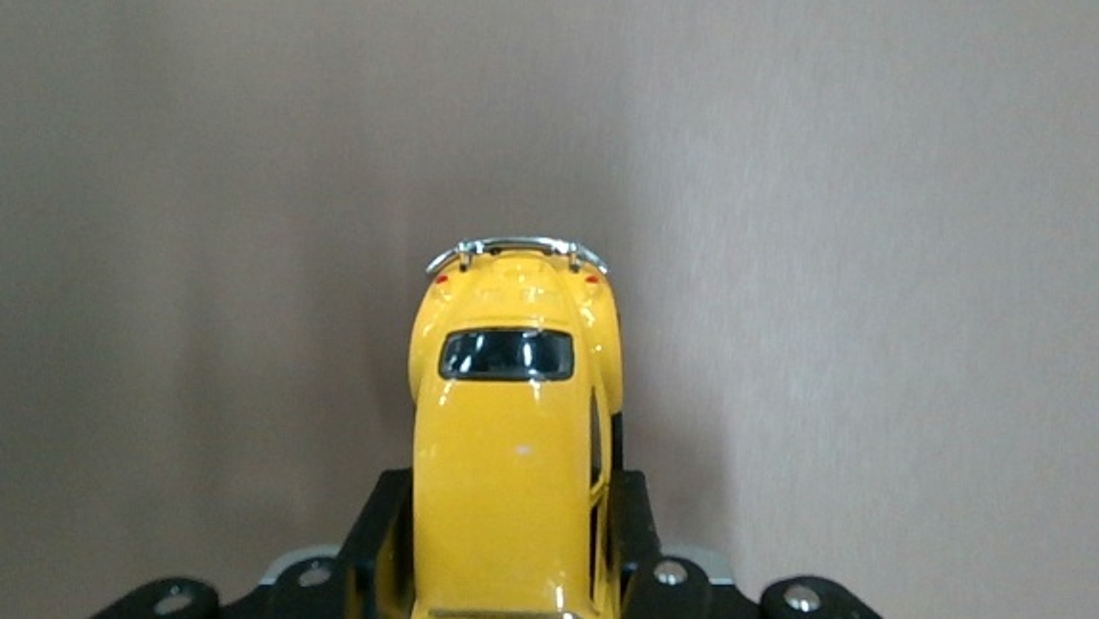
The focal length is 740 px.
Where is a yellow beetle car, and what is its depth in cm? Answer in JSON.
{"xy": [515, 338], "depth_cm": 13.9}
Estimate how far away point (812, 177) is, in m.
0.17
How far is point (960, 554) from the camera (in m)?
0.17
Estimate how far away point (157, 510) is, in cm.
17.4
